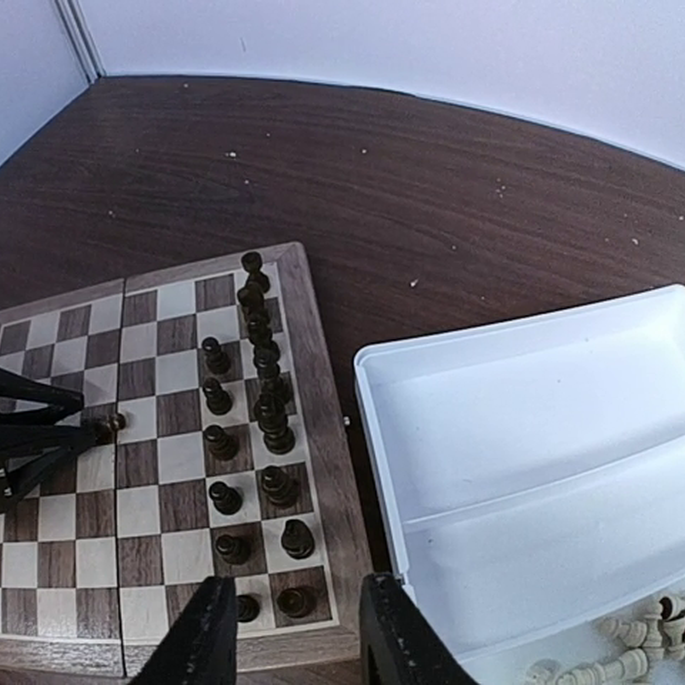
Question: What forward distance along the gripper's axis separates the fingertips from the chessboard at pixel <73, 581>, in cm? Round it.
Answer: approximately 10 centimetres

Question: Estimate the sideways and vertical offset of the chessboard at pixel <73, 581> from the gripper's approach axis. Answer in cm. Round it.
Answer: left by 13 centimetres, then down by 14 centimetres

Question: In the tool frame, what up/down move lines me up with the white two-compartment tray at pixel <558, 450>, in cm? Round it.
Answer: down by 9 centimetres

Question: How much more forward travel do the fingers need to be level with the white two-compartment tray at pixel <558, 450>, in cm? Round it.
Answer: approximately 16 centimetres

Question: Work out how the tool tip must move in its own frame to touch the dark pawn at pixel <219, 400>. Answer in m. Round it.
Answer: left by 0.05 metres, then down by 0.06 metres, then forward by 0.19 metres

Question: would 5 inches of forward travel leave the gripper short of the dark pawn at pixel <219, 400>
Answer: yes

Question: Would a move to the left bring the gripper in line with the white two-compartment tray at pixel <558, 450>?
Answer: no

